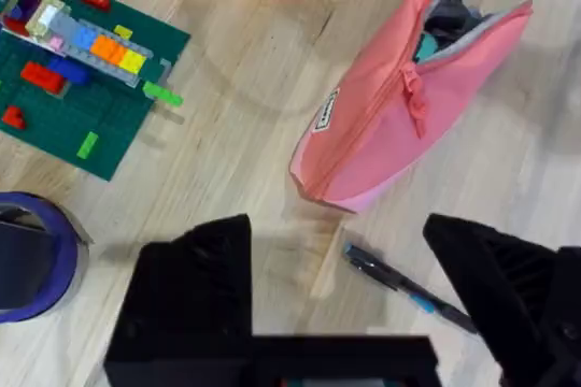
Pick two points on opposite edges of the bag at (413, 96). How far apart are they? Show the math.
True size ~ 9.9 cm
Edges: (360, 53), (451, 126)
Size in the image = sqrt((451 - 360)**2 + (126 - 53)**2) = 117 px
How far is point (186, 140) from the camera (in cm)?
35.9
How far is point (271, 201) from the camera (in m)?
0.353
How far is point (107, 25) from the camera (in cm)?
37.3
